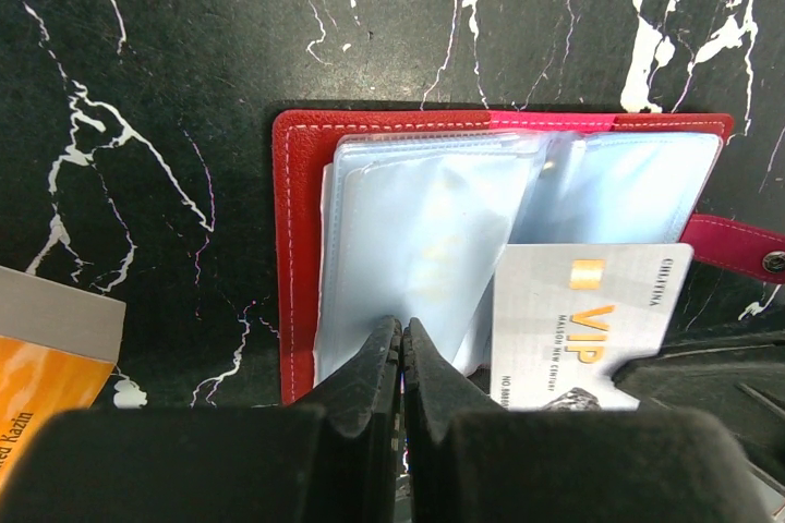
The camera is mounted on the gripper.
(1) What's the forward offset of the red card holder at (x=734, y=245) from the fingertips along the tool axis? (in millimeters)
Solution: Moving straight along its axis, the tool tip reaches the level of the red card holder at (x=734, y=245) after 38mm.
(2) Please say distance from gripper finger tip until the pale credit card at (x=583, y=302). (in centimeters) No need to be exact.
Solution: The separation between the fingertips and the pale credit card at (x=583, y=302) measures 6cm.
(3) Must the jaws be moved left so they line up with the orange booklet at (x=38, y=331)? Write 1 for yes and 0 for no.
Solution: 1
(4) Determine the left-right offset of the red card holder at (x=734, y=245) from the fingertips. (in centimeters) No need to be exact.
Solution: To line the gripper up with the red card holder at (x=734, y=245), it needs to move 13cm right.
